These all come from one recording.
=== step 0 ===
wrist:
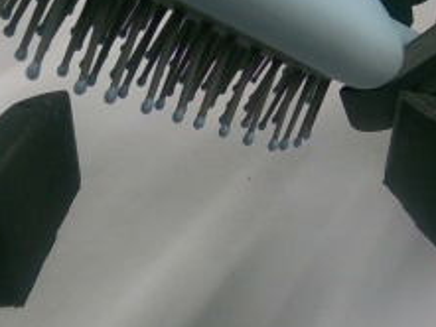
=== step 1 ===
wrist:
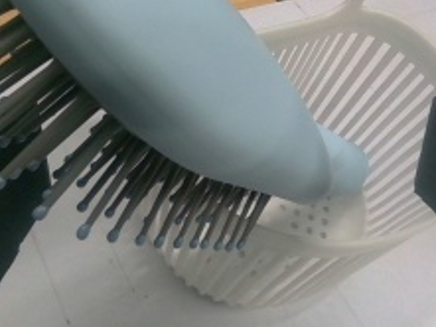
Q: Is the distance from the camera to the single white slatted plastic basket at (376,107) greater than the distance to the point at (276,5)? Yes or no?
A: No.
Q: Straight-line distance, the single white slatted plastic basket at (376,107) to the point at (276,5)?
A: 0.16 meters.
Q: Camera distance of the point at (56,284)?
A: 0.19 meters.
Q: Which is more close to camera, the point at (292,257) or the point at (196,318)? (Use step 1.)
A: The point at (292,257).
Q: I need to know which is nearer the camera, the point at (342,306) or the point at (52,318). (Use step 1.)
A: The point at (52,318).
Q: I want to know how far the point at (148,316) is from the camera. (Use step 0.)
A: 0.16 meters.
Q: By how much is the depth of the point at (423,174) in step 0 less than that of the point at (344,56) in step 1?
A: 0.12 meters.
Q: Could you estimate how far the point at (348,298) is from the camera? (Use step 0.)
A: 0.18 meters.
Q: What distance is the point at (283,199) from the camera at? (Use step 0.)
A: 0.21 meters.
